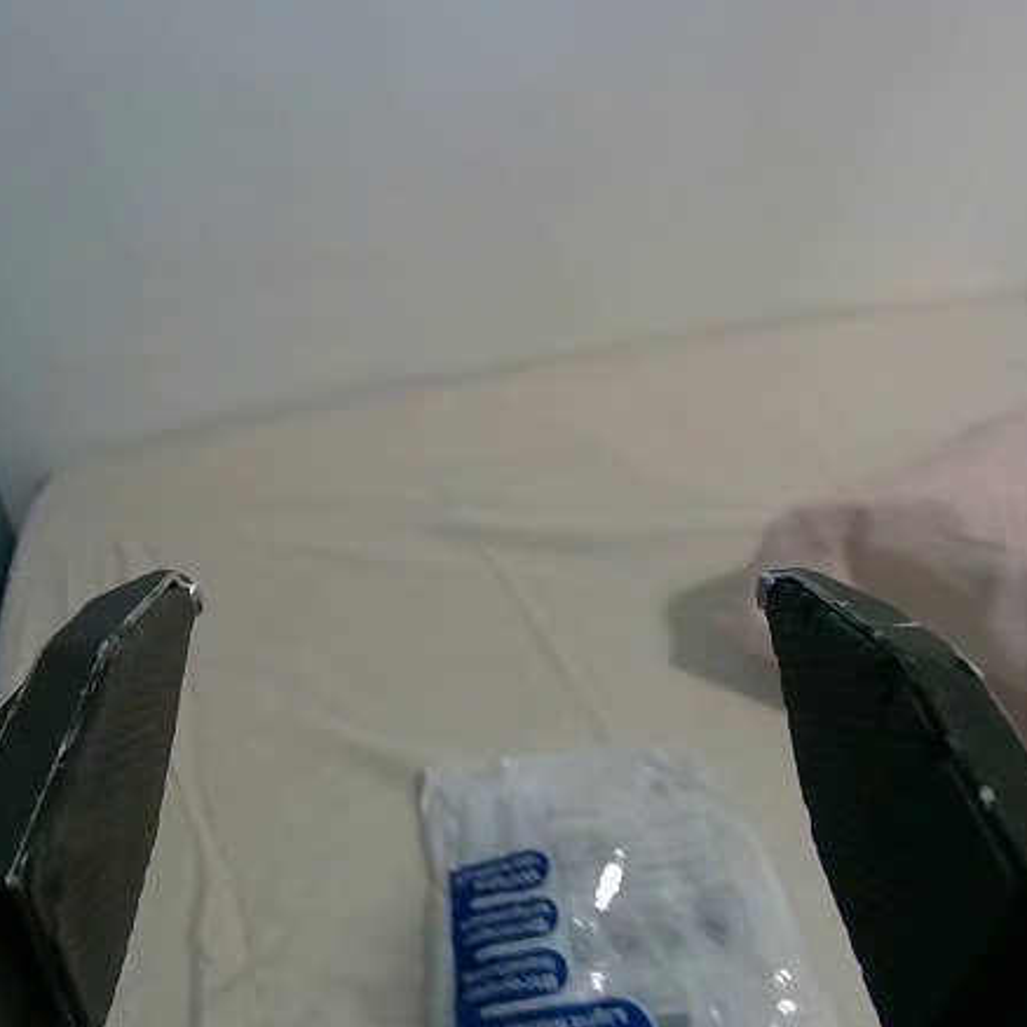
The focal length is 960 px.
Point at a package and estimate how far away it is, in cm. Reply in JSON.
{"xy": [610, 920], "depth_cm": 48.2}
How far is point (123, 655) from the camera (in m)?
0.09
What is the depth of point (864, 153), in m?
0.89
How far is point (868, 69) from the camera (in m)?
0.85
